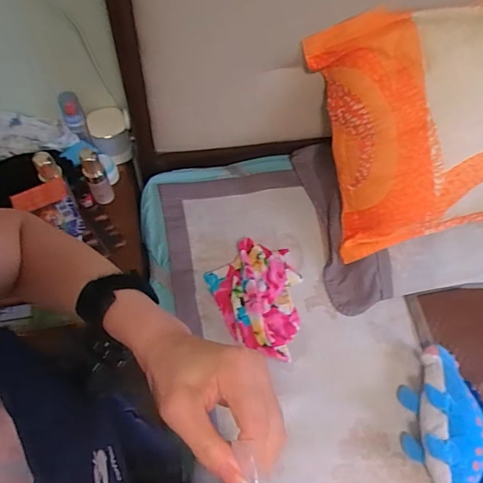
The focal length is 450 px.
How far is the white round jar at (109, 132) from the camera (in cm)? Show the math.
Endpoints: (102, 107), (118, 164)
Physical size ≈ 14.3 cm
Size in pixels = √((118 - 102)² + (164 - 107)²) = 59 px
Depth = focal length · physical size / size in pixels = 450 · 14.3 / 59 = 109.1 cm
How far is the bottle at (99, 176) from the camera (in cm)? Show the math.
Endpoints: (84, 149), (107, 204)
Physical size ≈ 13.2 cm
Size in pixels = √((107 - 84)² + (204 - 149)²) = 60 px
Depth = focal length · physical size / size in pixels = 450 · 13.2 / 60 = 99.0 cm
